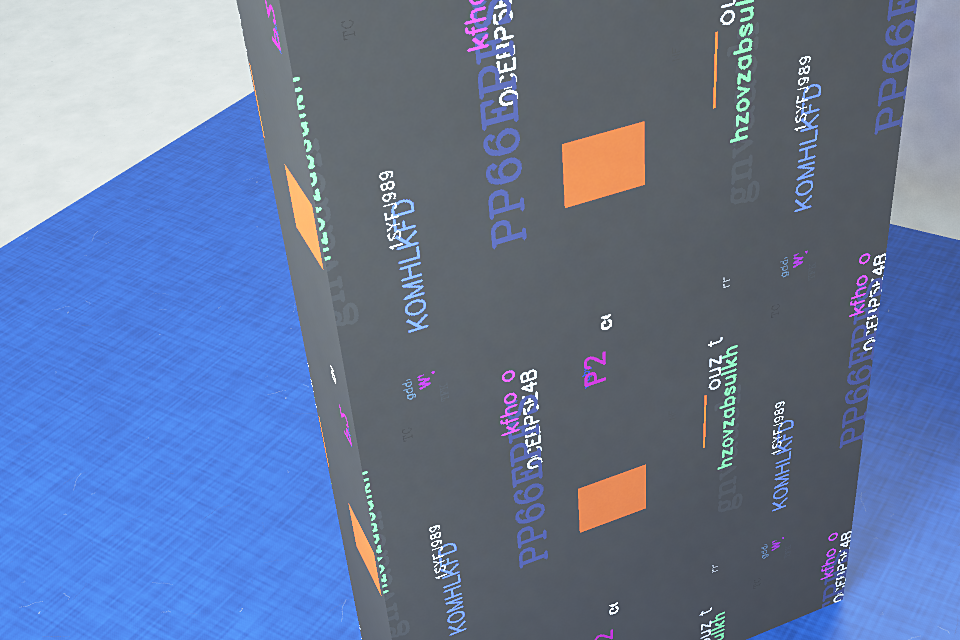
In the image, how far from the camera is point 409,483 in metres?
0.389

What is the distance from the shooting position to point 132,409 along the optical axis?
2.136ft

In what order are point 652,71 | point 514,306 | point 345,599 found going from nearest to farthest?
point 652,71 → point 514,306 → point 345,599

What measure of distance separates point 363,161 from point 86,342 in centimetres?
42.1

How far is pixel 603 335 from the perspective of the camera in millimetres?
389

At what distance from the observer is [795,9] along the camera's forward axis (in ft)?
1.163

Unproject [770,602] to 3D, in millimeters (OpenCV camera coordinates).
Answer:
(111, 108, 497)

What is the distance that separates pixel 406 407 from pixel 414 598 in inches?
3.04

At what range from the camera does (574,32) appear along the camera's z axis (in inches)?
13.01

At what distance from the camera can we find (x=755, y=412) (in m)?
0.436

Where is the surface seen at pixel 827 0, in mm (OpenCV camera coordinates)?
(95, -88, 357)

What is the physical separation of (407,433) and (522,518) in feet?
0.197

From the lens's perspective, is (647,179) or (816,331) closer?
(647,179)

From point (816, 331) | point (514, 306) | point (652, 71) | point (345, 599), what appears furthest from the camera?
point (345, 599)

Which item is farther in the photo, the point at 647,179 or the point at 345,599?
the point at 345,599

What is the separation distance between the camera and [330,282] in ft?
1.118

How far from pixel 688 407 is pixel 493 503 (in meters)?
0.071

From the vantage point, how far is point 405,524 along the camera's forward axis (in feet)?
1.305

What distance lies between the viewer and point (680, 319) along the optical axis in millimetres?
399

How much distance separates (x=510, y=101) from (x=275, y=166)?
0.073 meters

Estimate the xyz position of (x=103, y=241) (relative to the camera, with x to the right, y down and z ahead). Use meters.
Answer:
(-0.227, -0.047, 0.786)

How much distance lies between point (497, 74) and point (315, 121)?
48mm

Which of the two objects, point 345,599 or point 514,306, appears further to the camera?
point 345,599
